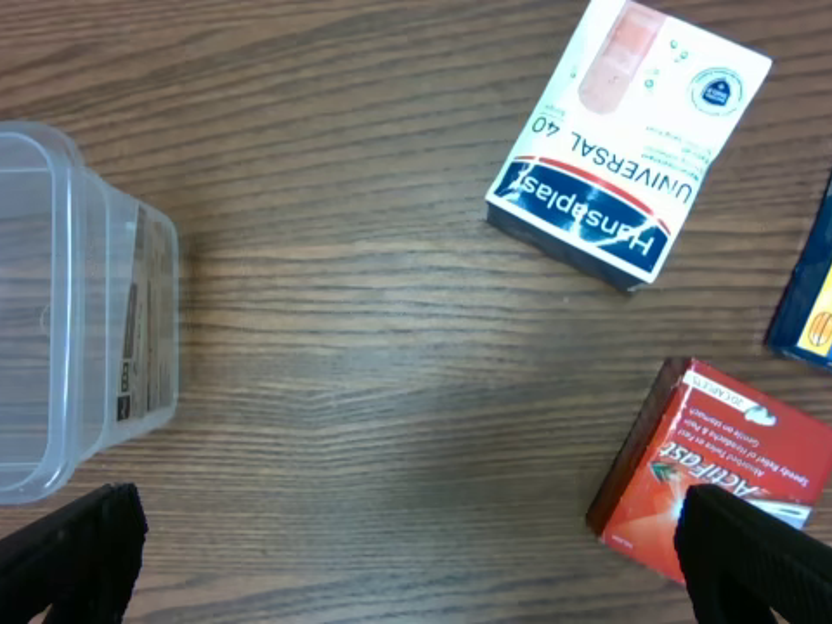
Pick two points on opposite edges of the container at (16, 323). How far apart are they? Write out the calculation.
True size ≈ 13.2 cm
Opposite edges: (15, 123), (15, 501)
Apparent size = 501 − 123 = 378 px
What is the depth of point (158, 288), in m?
0.257
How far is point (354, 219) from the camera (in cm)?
28.4
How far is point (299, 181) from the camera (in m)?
0.288
